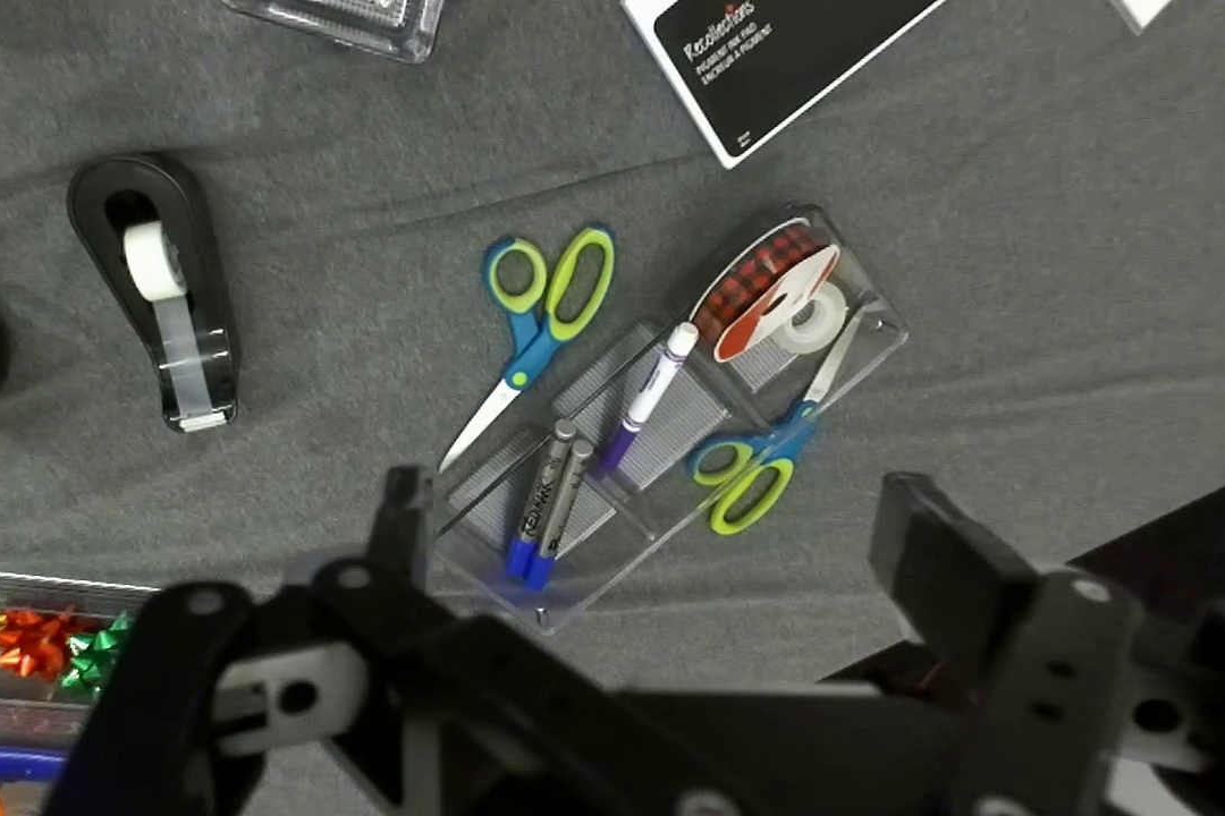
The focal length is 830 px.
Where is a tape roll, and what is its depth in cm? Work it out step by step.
Position in the image: (805, 336)
Opposite edges: (790, 351), (844, 296)
Span in the image = √((844 - 790)² + (351 - 296)²) = 77 px
Physical span ≈ 5.1 cm
Depth = focal length × physical span / span in the image = 830 × 5.1 / 77 = 55.0 cm
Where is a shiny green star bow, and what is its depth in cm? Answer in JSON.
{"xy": [94, 647], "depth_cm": 58.1}
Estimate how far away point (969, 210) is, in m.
0.585
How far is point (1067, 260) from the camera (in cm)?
61.6
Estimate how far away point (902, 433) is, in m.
0.664
